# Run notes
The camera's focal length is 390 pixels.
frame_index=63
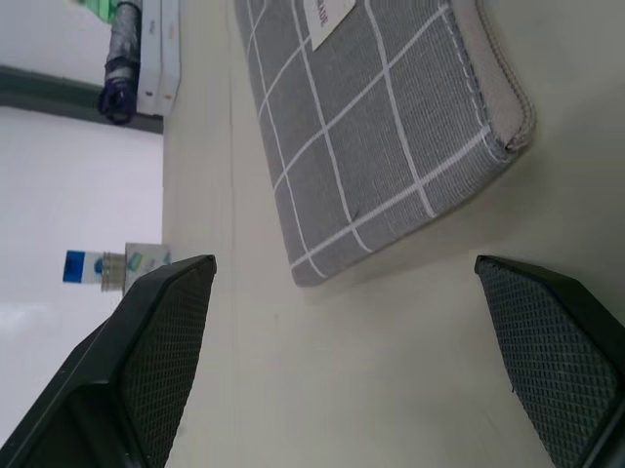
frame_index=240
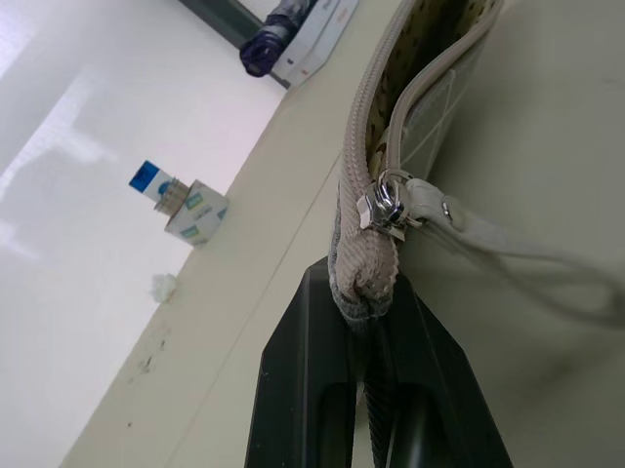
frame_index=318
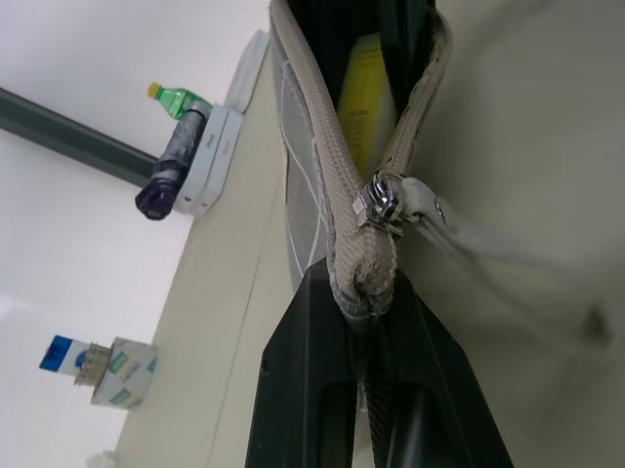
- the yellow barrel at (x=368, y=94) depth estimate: 13.2 centimeters
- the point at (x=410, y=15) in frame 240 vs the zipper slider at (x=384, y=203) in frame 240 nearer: the zipper slider at (x=384, y=203) in frame 240
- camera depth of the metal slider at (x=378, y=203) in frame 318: 6.8 centimeters
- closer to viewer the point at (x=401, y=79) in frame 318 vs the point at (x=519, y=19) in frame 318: the point at (x=401, y=79) in frame 318
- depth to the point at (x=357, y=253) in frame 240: 6.5 centimeters
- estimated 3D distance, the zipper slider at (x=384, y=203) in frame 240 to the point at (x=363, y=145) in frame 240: 2.1 centimeters
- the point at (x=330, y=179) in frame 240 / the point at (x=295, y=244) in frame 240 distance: 5.9 centimeters
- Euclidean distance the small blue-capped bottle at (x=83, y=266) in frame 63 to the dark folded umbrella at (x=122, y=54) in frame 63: 31.3 centimeters
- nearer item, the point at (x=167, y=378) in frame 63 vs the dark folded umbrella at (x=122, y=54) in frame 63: the point at (x=167, y=378) in frame 63
